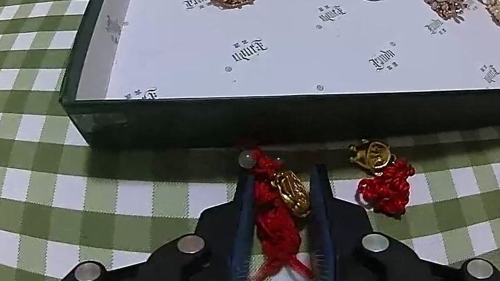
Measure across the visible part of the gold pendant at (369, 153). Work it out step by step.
True size ≈ 1.5 cm
Edge pixels: (357, 145), (387, 165)
Apparent size = √((387 − 357)² + (165 − 145)²) = 36 px
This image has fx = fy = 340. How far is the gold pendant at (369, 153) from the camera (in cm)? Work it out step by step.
Distance = focal length × true size ÷ apparent size = 340 × 1.5 ÷ 36 = 14.2 cm
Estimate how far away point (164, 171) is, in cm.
12.8
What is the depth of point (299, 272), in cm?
11.2
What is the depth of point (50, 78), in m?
0.145
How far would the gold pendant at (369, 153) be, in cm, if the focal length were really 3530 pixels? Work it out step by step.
Distance = focal length × true size ÷ apparent size = 3530 × 1.5 ÷ 36 = 147.1 cm
